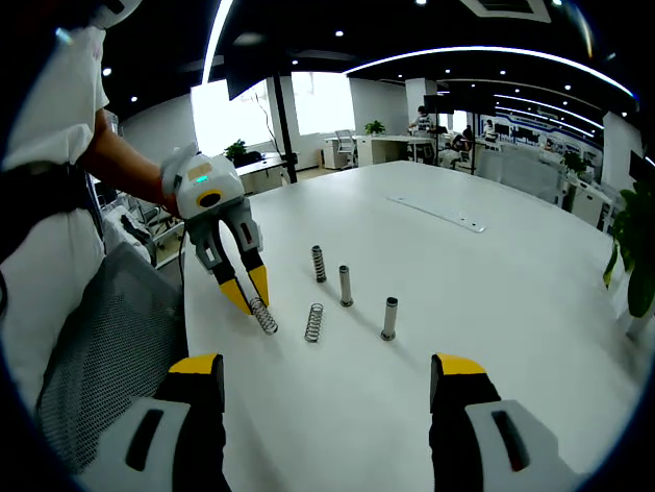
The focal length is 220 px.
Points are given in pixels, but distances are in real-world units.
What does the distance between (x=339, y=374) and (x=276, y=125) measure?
191.86 inches

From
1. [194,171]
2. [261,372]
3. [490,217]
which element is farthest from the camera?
[490,217]

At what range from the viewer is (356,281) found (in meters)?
0.322

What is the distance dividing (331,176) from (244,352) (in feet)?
2.788

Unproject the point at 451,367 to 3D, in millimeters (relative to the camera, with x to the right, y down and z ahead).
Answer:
(58, 56, 80)

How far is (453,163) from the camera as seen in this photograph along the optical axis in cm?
345.1

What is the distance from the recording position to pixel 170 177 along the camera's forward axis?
172 millimetres

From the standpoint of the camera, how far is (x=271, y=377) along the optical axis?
7.81 inches

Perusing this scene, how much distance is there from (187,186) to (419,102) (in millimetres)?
5974

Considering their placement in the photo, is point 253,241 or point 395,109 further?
point 395,109

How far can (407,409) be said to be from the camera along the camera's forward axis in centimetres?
15.2

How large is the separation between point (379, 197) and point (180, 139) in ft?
14.821

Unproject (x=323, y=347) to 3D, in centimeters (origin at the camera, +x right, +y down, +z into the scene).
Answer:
(-0.5, 11.4, 22.9)

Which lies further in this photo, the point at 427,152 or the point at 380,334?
the point at 427,152

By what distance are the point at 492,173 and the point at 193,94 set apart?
4.927 metres

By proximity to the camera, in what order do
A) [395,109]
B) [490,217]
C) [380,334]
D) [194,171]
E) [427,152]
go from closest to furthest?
1. [194,171]
2. [380,334]
3. [490,217]
4. [427,152]
5. [395,109]

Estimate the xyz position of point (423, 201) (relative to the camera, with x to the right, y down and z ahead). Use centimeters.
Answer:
(27.3, -12.9, 58.1)

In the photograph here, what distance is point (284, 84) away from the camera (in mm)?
3901

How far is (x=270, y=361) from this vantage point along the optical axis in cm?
21.8

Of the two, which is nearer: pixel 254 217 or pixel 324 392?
pixel 324 392

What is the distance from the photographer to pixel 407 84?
4.339 m

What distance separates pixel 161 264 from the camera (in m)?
0.816

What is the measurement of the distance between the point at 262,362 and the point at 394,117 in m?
6.887
